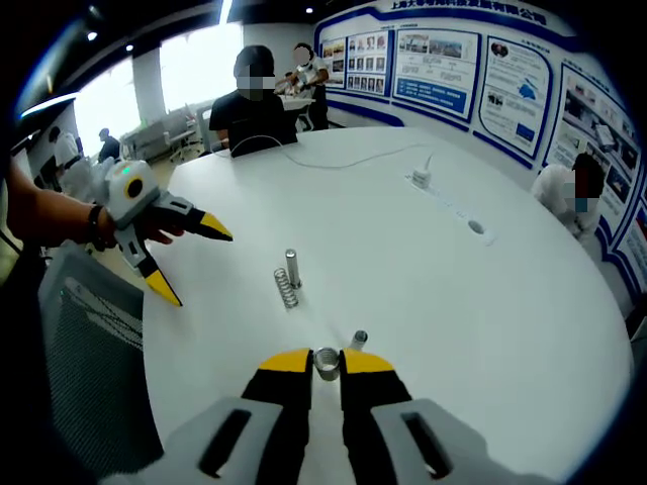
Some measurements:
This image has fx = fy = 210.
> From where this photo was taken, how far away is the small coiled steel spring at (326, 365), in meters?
Around 0.118 metres.
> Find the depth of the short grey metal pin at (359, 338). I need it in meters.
Somewhere near 0.156 metres.
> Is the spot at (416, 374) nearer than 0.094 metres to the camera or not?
no
